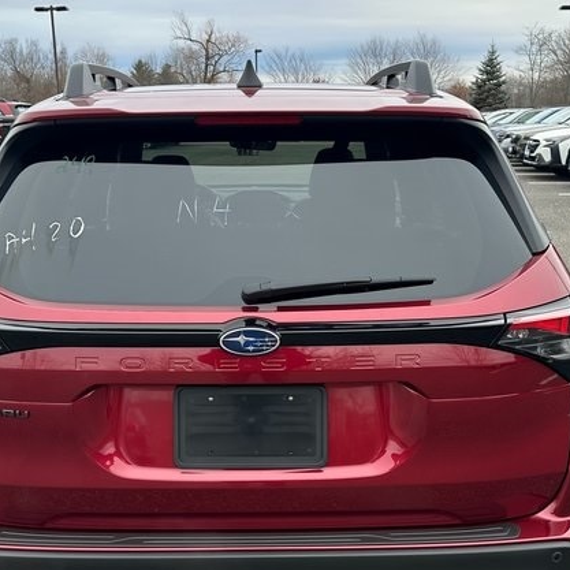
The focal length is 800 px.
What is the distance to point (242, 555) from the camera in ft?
6.27

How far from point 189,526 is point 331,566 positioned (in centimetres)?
36

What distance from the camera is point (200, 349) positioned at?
1.85 m

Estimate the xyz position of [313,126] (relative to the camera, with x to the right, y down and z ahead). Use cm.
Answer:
(7, -41, 211)

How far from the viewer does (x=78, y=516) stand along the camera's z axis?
1.93m

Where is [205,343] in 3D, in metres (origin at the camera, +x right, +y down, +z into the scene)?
(-0.18, 0.14, 1.84)

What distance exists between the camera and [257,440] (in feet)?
6.28

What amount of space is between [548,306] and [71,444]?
120 cm

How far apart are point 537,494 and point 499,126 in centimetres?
2535

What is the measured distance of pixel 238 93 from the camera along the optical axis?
235 cm

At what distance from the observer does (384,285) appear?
76.6 inches

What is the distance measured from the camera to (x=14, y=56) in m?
69.2

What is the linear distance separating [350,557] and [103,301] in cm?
86

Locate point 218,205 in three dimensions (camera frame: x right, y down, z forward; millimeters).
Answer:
(-175, -206, 2091)

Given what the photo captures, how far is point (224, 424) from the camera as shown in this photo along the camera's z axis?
190cm

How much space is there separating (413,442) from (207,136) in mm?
947

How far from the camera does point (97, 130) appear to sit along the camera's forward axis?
211cm

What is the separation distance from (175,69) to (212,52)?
477 cm
